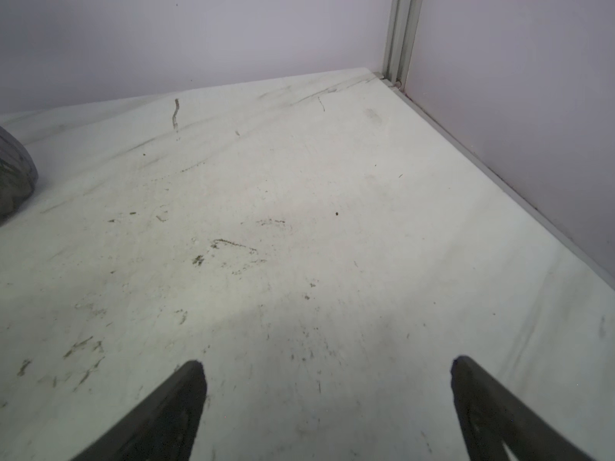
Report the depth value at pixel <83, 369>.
0.147 meters
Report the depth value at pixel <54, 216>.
0.217 meters
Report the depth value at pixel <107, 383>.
0.143 meters
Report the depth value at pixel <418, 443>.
0.119 meters
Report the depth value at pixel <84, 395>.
0.140 meters
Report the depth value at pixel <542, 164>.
0.234 meters
